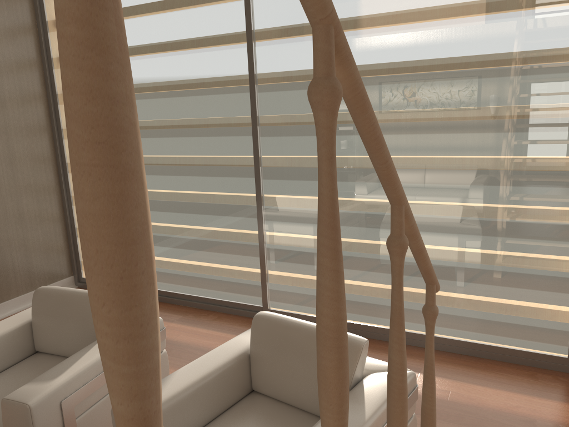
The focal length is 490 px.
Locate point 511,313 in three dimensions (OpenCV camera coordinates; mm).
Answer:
(1434, 630, 3112)

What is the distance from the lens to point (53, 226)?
4.73 m

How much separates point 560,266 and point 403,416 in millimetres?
2179

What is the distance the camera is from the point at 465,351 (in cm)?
329

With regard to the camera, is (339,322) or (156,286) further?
(339,322)

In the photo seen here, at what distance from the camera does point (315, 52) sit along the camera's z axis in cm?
70

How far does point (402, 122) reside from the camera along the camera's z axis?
3.17 m

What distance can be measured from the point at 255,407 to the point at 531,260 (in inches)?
75.4

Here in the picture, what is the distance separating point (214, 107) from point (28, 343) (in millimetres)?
2082

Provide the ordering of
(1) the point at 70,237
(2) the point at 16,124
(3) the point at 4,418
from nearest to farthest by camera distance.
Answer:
(3) the point at 4,418
(2) the point at 16,124
(1) the point at 70,237

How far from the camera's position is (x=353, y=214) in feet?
11.3

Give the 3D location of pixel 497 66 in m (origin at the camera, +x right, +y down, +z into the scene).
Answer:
(1.23, -0.85, 2.86)

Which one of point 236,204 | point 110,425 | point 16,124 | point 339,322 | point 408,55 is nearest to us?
point 339,322

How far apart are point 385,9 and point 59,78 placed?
305 centimetres

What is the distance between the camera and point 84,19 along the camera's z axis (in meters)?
0.32

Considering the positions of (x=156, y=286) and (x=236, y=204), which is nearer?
(x=156, y=286)

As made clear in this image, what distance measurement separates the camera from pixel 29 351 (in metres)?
2.75

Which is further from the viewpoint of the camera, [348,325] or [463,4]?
[348,325]

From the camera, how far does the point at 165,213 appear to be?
168 inches

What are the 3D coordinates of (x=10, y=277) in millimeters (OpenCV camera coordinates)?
(-2433, 569, 4371)

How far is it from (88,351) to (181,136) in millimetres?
2106

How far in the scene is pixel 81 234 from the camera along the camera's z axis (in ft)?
1.17

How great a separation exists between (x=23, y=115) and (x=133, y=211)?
185 inches
